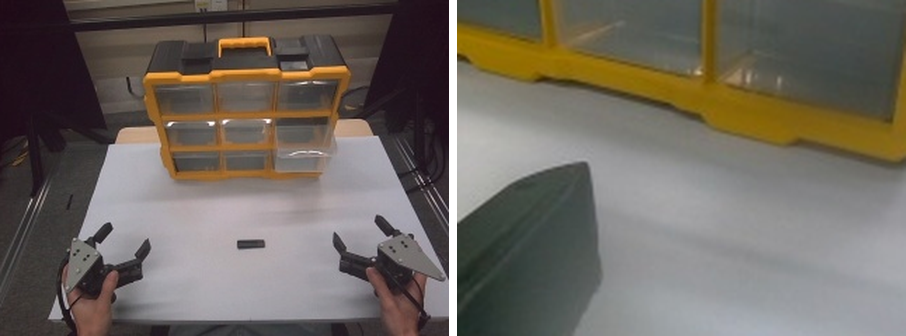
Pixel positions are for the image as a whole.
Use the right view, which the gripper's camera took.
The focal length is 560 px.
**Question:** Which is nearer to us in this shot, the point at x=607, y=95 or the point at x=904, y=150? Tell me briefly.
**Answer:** The point at x=904, y=150 is closer to the camera.

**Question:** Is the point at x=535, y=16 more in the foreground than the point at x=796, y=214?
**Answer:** no

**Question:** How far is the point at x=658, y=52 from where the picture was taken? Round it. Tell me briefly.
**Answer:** Close to 37 centimeters.

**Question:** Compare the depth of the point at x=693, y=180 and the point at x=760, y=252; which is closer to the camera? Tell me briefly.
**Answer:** The point at x=760, y=252 is closer.

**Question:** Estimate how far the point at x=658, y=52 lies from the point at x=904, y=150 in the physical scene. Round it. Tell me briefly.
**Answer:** Approximately 17 centimeters.

